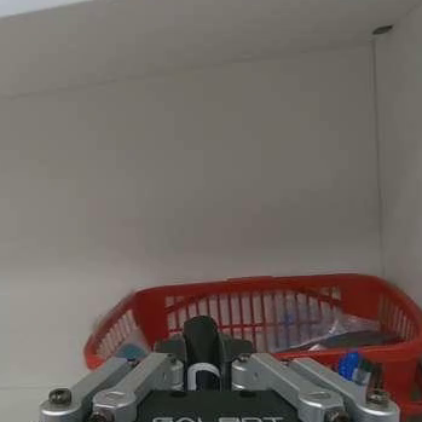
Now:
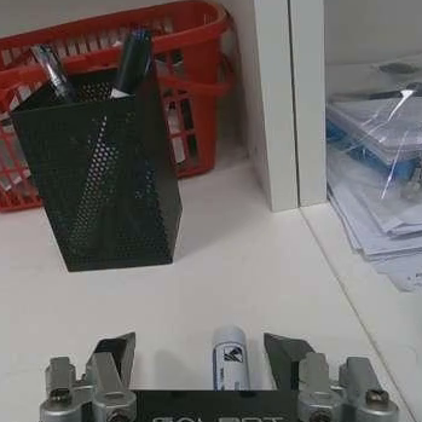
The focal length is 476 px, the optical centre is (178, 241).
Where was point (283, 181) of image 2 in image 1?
out of view
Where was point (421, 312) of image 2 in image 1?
out of view
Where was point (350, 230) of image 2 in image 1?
out of view
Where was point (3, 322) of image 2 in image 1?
out of view
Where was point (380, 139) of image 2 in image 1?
out of view
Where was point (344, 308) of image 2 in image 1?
out of view
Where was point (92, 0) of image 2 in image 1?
[262, 262]
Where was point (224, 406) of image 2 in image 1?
on the gripper
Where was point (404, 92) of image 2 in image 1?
out of view
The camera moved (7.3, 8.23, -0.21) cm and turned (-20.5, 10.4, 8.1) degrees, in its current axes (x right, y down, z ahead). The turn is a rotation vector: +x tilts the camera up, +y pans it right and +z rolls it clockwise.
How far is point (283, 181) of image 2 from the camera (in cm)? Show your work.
Match in image 1: out of view, so can't triangulate
Depth ≈ 31.9 cm
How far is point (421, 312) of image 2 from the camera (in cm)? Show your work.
Match in image 1: out of view, so can't triangulate
Depth ≈ 23.2 cm
